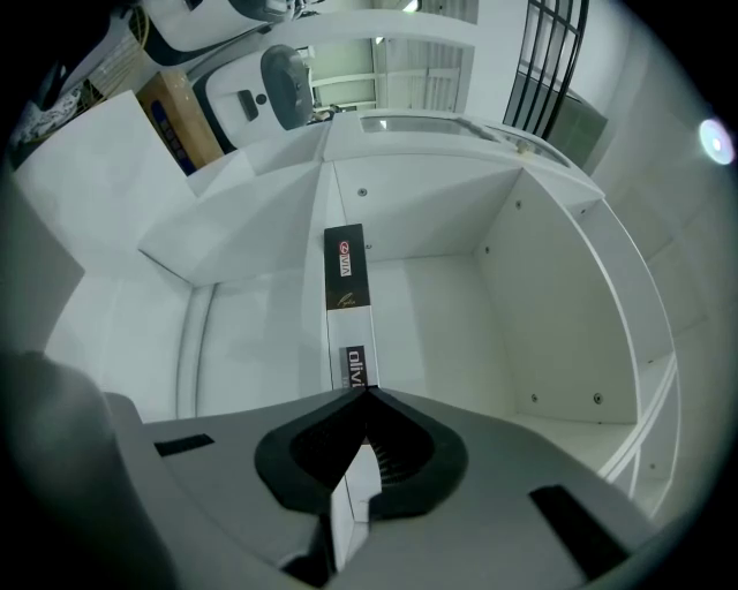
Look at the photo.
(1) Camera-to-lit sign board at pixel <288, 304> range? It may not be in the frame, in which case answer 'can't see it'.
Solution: can't see it
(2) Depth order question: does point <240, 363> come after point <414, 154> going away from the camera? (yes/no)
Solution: yes
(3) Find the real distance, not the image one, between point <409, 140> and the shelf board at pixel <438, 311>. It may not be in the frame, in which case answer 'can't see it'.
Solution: 12 inches
